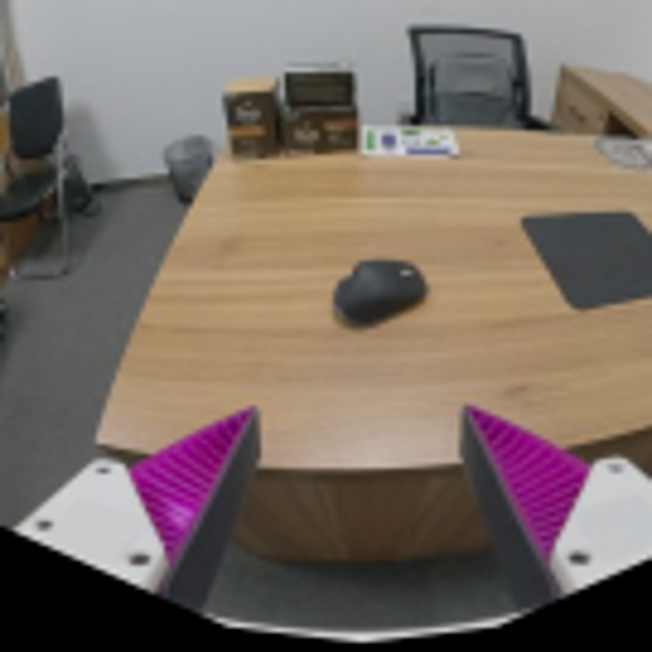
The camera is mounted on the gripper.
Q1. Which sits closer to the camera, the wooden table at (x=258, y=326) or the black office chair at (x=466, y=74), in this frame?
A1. wooden table

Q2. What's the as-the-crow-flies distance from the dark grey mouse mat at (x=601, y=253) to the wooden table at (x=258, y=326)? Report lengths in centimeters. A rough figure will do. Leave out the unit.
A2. 51

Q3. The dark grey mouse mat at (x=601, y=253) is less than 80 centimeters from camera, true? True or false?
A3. True.

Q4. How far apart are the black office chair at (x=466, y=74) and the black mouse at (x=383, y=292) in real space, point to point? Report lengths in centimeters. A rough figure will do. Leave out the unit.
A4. 100

